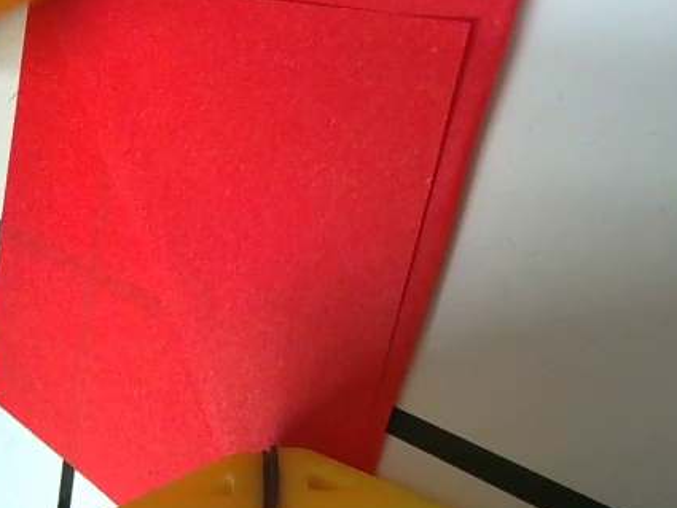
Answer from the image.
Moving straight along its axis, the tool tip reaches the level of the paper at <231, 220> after 2.1 centimeters.
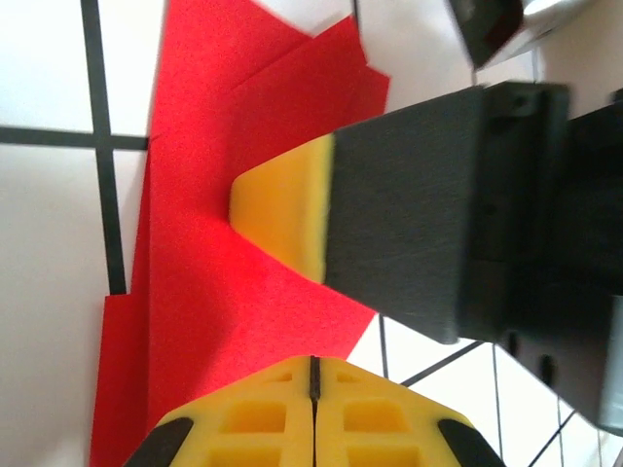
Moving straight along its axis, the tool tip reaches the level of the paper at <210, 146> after 4.5 centimeters.
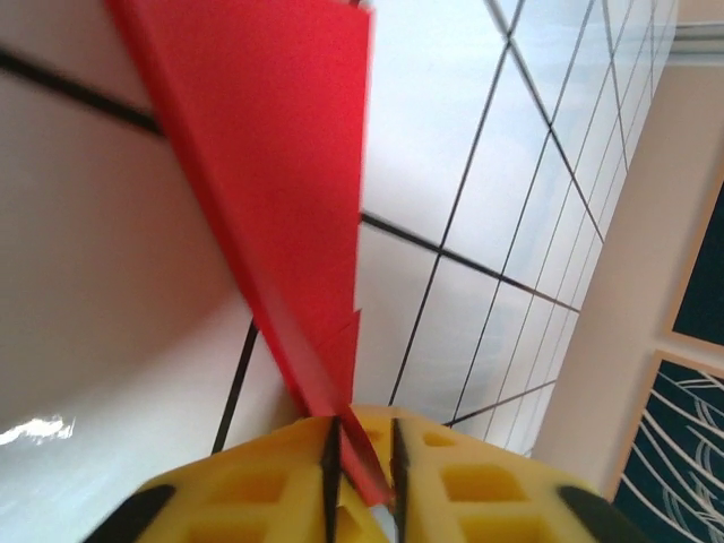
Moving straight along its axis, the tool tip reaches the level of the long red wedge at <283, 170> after 4.4 centimeters.
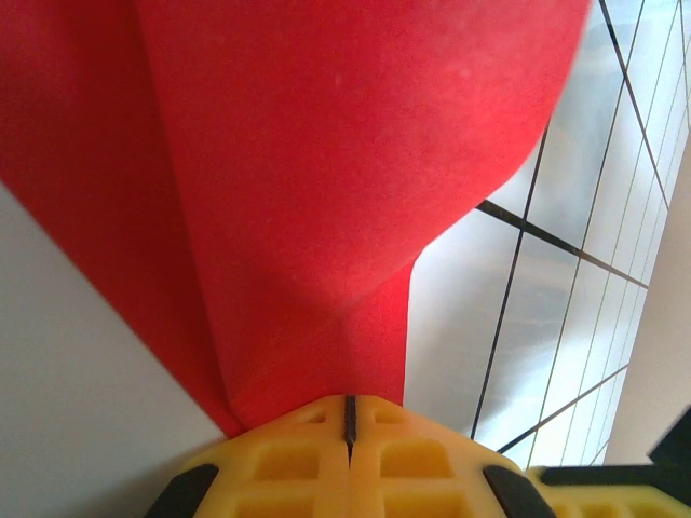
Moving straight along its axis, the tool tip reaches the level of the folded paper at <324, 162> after 0.5 centimeters.
